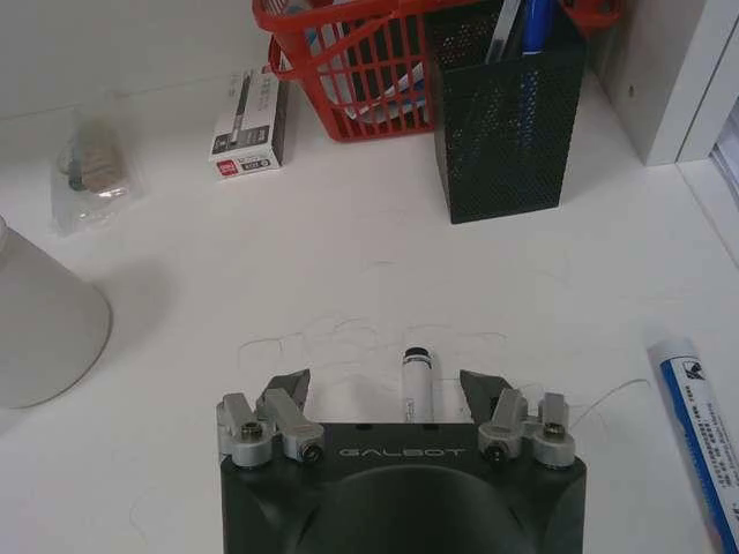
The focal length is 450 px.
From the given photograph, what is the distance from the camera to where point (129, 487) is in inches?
9.67

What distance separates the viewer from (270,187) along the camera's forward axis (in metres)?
0.37

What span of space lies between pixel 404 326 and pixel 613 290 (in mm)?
120

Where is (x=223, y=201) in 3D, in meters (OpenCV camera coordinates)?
(-0.117, -0.066, 0.375)

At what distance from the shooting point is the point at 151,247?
0.36 meters

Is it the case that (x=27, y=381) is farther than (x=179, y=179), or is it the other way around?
(x=179, y=179)

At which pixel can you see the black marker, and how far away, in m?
(416, 387), 0.236 m

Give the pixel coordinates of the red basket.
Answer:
[348, 69]

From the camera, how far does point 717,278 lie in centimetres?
24.7

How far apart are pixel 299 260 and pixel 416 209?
91 mm

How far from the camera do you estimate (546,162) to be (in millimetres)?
271

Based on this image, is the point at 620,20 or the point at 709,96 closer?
the point at 709,96

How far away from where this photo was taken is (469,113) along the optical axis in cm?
24.3

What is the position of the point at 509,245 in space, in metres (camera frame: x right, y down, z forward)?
(0.093, -0.023, 0.290)

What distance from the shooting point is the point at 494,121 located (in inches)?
9.75

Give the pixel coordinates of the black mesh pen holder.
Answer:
(507, 110)

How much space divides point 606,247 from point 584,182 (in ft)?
0.19

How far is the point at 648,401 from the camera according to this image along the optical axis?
0.712ft

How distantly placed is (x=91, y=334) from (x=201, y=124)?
0.25 m

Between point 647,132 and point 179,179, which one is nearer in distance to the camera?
point 647,132

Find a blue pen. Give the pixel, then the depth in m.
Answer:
(534, 23), 0.247 m
